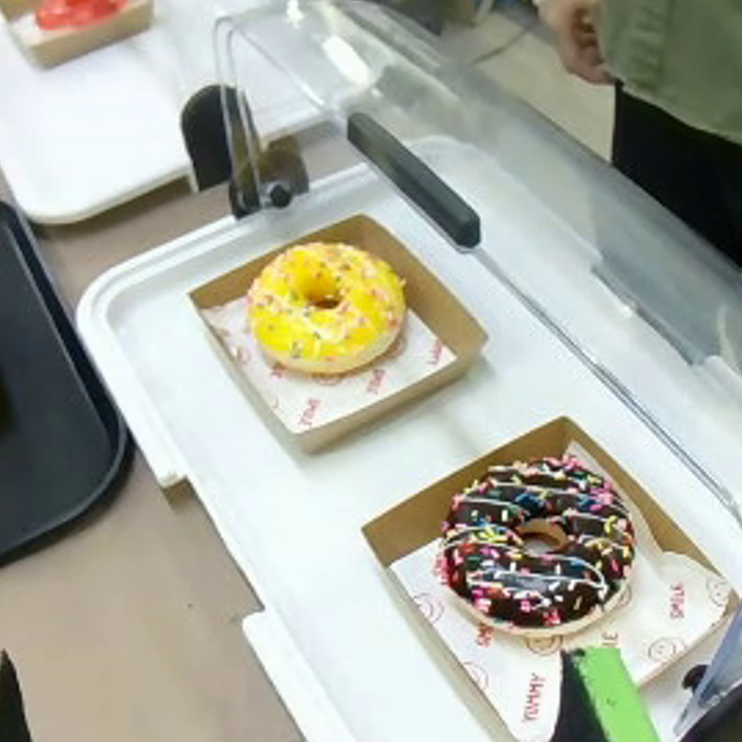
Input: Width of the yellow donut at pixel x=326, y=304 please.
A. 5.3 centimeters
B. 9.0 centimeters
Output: B.
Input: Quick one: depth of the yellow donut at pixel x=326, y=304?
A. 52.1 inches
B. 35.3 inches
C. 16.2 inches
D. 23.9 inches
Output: D.
